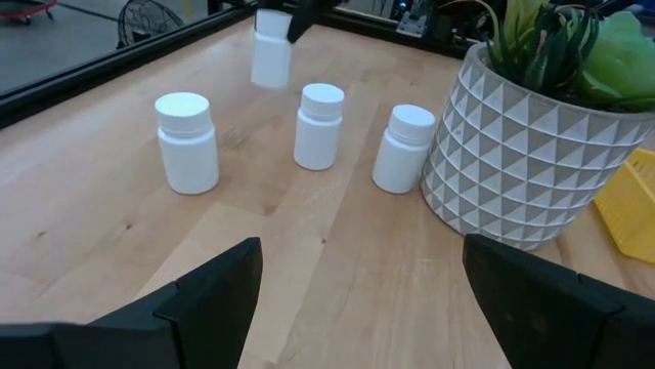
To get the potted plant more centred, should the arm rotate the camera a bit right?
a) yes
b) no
a
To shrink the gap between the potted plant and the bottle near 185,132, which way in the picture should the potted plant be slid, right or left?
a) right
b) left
b
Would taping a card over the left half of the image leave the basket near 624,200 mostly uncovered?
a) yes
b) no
a
